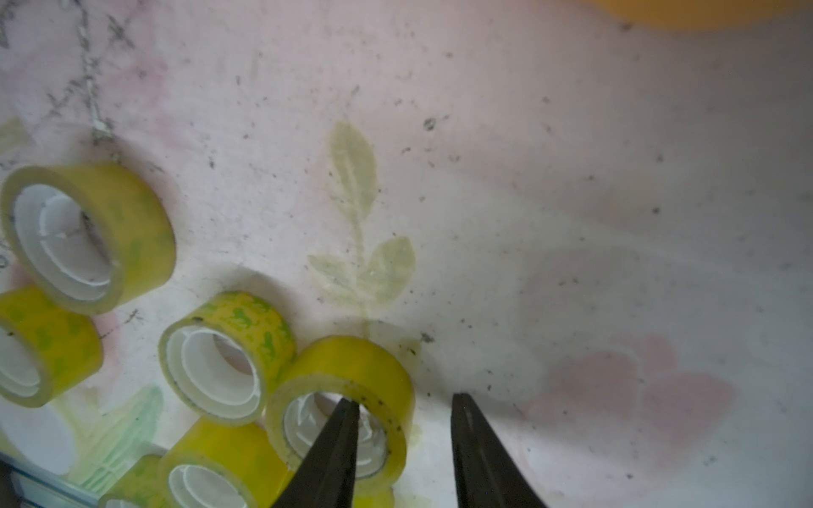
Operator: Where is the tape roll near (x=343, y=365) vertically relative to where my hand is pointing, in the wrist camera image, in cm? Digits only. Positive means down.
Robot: -1.8
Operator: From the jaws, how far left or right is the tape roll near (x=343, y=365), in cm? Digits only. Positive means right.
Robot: -1.9
